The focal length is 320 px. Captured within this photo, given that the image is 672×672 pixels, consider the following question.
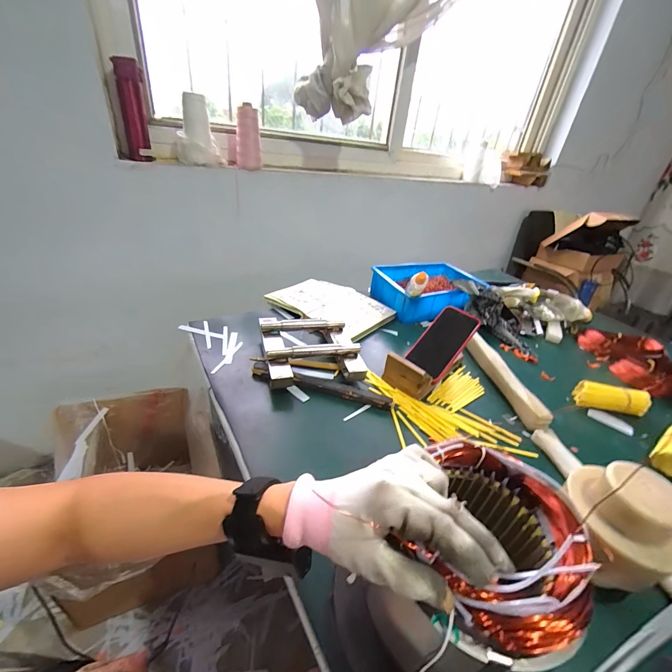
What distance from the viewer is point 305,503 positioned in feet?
0.817

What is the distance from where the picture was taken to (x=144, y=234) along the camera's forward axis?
155.9 cm

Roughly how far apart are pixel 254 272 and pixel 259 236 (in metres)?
0.238

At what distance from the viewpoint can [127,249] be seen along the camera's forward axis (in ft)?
5.302

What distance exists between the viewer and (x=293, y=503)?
0.251 metres

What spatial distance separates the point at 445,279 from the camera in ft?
3.054

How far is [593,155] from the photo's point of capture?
1681mm

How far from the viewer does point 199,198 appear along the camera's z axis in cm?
142.8

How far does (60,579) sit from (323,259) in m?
1.866

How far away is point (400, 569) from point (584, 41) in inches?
88.51

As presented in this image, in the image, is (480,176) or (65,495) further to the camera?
(480,176)

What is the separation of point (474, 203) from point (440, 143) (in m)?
0.399

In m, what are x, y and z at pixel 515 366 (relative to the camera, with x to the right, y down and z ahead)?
(0.410, 0.071, 0.741)

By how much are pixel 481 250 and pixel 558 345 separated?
4.631ft

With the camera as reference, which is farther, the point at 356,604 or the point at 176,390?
the point at 176,390

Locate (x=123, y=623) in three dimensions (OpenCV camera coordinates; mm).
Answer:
(-537, 727, 821)

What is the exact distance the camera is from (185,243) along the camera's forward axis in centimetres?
167.4

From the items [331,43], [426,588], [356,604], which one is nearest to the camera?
[426,588]

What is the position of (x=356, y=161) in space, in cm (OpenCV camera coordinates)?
(7.6, -65.8, 122.3)

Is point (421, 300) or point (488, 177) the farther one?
point (488, 177)

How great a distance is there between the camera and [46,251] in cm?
142.8

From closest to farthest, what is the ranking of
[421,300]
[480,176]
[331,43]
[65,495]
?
[65,495]
[421,300]
[331,43]
[480,176]

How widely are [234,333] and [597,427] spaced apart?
0.720 m
